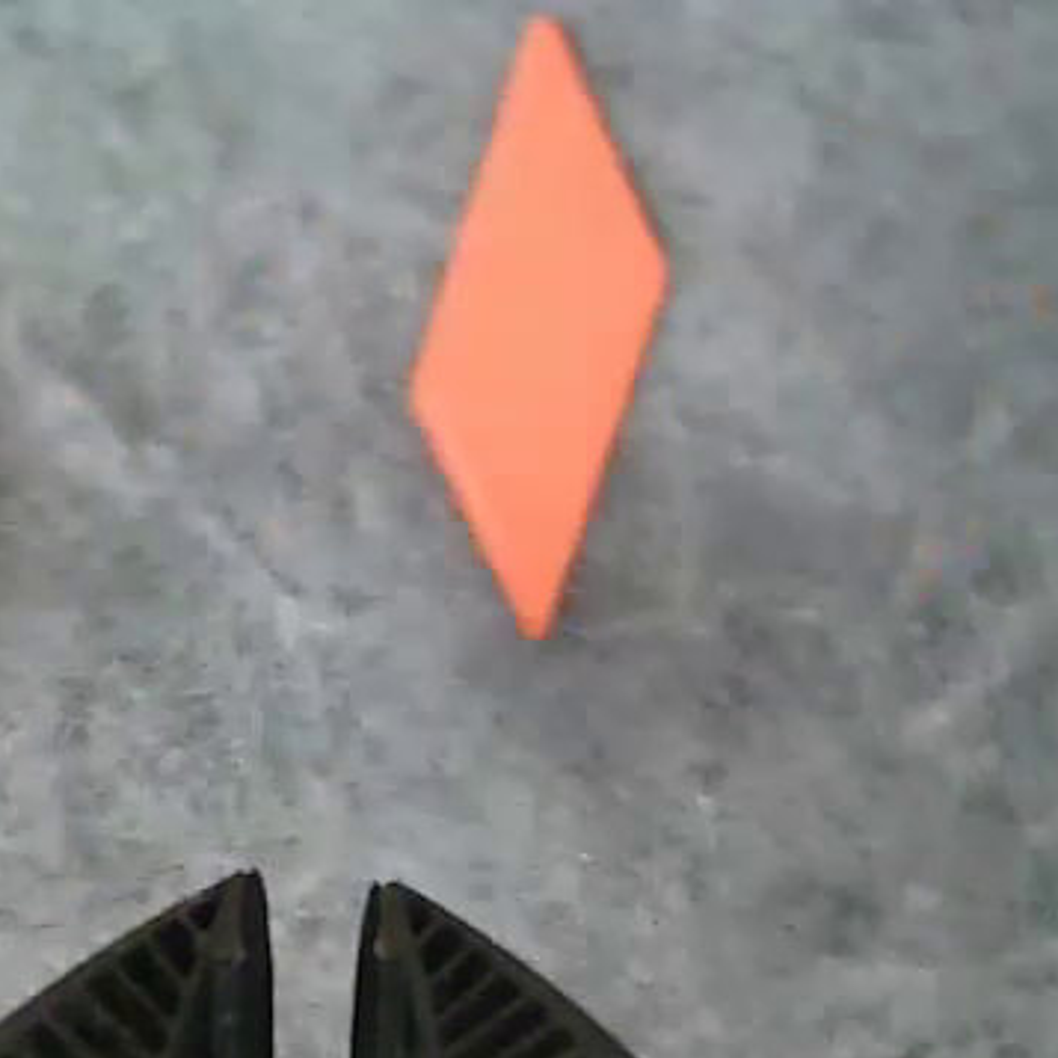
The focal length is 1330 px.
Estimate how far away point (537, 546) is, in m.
0.17
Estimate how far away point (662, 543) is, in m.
0.18
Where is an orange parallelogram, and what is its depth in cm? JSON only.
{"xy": [534, 312], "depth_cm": 16.5}
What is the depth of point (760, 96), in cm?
17.2
